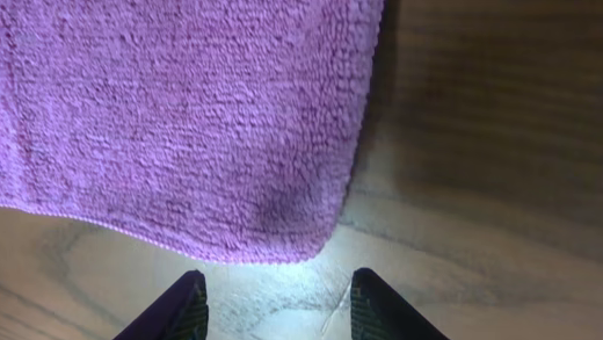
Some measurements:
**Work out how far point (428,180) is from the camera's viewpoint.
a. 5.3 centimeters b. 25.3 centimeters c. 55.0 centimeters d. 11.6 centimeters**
d. 11.6 centimeters

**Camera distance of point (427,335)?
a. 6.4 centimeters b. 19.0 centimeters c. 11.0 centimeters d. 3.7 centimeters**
a. 6.4 centimeters

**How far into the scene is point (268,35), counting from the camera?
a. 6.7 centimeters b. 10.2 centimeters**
b. 10.2 centimeters

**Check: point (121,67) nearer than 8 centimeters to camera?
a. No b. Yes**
a. No

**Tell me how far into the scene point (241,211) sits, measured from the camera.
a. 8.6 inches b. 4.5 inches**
b. 4.5 inches

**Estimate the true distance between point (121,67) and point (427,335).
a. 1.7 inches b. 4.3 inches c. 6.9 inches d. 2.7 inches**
b. 4.3 inches

